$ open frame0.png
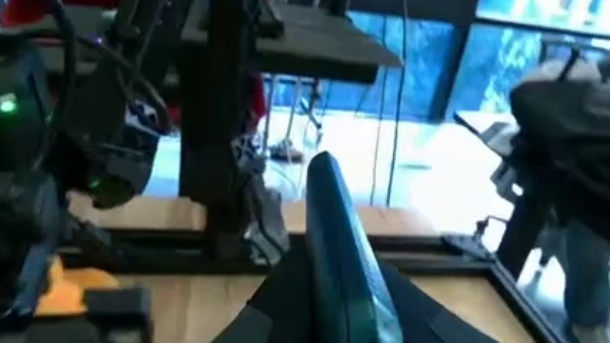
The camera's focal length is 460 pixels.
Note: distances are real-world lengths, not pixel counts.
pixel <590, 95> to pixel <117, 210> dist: 1.186 meters
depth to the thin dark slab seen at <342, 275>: 0.077 meters
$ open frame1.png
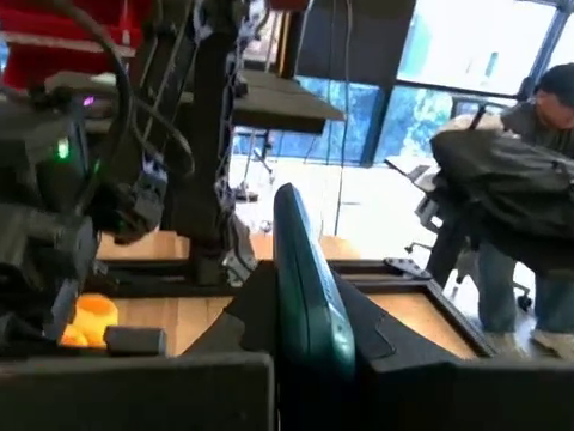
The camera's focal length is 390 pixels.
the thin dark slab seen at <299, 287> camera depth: 0.078 meters
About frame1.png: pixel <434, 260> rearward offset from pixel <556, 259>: 0.366 meters
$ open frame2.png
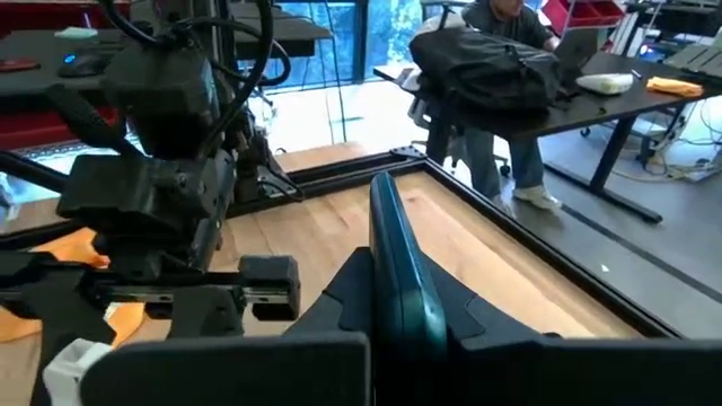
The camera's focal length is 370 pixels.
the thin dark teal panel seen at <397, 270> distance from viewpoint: 0.076 meters
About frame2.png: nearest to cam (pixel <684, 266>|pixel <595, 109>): pixel <595, 109>
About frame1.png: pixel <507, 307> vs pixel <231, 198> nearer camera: pixel <231, 198>
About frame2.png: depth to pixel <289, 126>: 3.015 meters
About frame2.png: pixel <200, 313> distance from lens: 0.198 meters
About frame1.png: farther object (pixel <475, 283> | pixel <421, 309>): pixel <475, 283>
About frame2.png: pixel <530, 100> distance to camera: 1.120 meters
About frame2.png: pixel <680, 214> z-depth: 2.167 meters
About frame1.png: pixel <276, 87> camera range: 1.146 meters
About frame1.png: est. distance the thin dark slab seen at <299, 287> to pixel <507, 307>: 2.050 meters
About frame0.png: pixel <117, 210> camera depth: 0.673 meters
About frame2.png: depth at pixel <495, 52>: 1.173 meters
